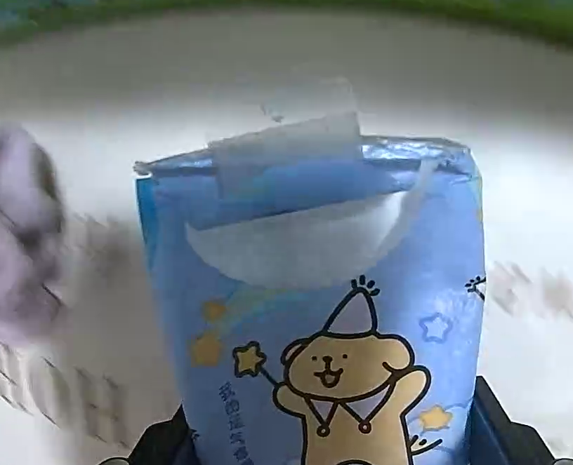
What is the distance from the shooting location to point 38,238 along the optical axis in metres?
0.11

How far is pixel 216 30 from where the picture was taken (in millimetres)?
97

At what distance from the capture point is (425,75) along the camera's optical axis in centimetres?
8.8

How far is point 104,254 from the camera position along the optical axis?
0.11 m

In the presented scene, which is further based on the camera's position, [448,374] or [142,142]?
[142,142]

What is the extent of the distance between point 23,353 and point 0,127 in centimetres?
7.1

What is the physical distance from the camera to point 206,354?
0.07 metres

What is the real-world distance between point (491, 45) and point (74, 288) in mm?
123

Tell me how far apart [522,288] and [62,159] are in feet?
0.40

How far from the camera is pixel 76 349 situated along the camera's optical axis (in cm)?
11.3

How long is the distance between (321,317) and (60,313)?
8.3cm

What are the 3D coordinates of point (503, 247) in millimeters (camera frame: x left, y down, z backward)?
(-48, 3, -88)

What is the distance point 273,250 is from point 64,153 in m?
0.07

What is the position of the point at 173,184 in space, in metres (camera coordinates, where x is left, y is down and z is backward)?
(0.018, -0.008, -0.069)

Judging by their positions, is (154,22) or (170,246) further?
(154,22)

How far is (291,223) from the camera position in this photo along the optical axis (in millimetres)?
69

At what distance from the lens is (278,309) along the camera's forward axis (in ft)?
0.24

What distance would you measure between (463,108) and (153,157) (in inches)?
2.88

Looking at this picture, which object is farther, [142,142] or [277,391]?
[142,142]

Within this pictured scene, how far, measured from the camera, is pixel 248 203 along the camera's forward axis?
6.9 cm

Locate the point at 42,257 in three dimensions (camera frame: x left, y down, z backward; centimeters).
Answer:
(7.2, 0.6, -11.2)
